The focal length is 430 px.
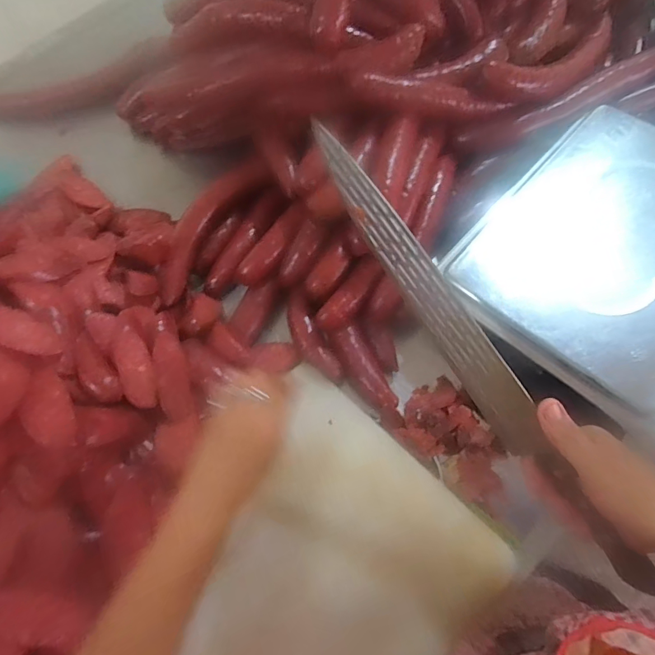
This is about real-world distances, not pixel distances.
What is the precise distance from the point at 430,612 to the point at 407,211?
39.3cm

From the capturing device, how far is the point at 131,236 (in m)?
0.556

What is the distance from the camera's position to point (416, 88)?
45.8 cm

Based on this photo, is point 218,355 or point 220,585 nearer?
point 220,585

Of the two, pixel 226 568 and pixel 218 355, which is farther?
pixel 218 355

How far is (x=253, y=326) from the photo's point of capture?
0.515 m

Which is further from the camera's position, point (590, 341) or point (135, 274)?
point (135, 274)

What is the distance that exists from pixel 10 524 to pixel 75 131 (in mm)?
609

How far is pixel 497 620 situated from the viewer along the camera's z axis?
0.371 meters

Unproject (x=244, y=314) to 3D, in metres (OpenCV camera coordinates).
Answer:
(-0.098, -0.016, 0.514)

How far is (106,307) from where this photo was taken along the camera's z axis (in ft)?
1.529

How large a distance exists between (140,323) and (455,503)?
368 millimetres

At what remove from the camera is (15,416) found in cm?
37.1

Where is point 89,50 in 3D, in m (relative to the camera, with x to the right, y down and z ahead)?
(-0.507, -0.595, 0.918)

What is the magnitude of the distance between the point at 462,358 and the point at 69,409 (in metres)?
0.336

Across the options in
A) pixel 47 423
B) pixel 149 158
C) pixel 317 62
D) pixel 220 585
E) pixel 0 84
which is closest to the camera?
pixel 47 423

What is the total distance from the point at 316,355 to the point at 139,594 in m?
0.267

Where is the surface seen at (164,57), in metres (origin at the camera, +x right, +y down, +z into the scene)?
(-0.207, -0.343, 0.543)

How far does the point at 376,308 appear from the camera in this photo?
47.5 cm

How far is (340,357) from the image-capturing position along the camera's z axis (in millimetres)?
487

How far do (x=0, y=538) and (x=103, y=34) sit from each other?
100.9 centimetres

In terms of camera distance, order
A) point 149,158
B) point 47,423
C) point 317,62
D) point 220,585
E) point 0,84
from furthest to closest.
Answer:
1. point 0,84
2. point 149,158
3. point 317,62
4. point 220,585
5. point 47,423

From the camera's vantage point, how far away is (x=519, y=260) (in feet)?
1.637
